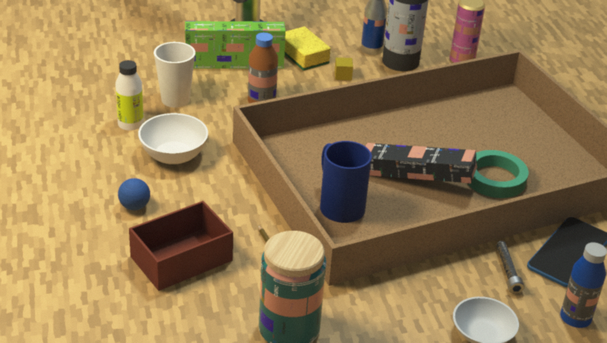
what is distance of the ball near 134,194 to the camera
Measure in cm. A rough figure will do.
167 centimeters
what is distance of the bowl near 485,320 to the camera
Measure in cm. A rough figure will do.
154 centimeters
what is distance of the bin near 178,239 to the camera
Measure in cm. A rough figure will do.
165 centimeters
